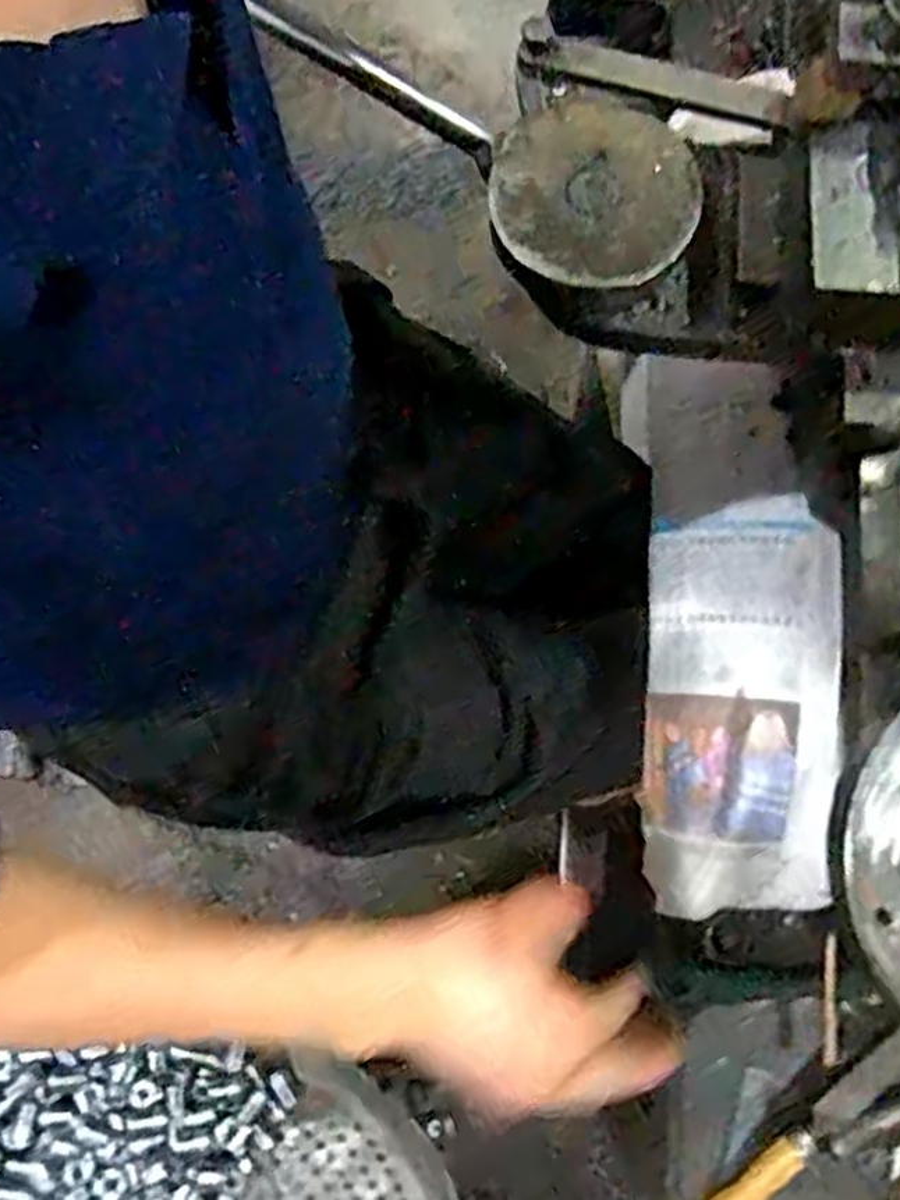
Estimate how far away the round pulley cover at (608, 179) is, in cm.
43.9
